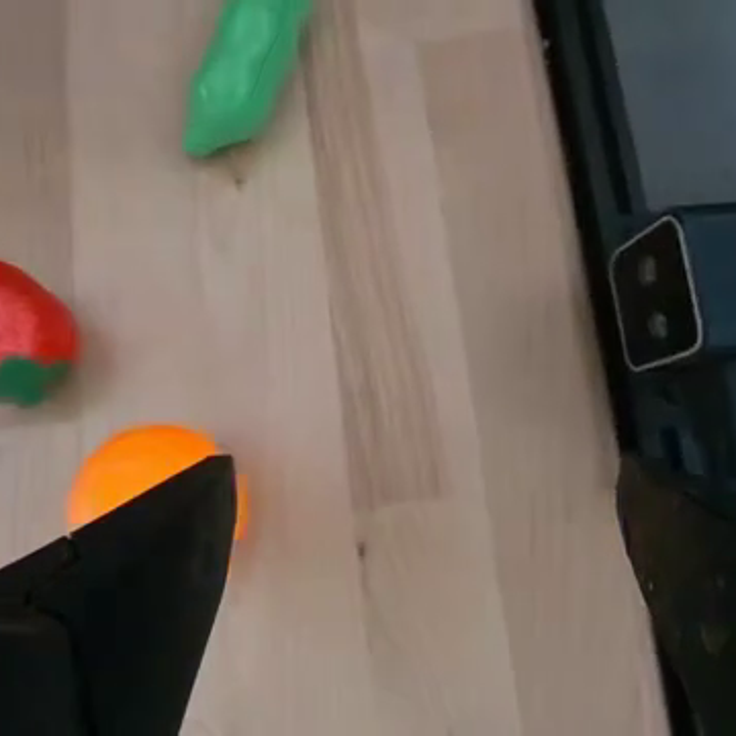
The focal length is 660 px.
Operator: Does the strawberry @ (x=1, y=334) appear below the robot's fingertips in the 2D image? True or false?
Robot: False.
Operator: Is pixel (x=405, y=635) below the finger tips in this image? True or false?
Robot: True.
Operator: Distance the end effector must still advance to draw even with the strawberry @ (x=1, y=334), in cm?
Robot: 9.6 cm or so.
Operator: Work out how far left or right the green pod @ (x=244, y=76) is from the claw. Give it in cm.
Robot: From here, 4.9 cm left.
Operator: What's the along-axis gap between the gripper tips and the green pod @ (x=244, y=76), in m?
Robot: That'd be 0.161 m.
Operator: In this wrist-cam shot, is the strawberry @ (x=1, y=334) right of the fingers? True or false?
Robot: False.
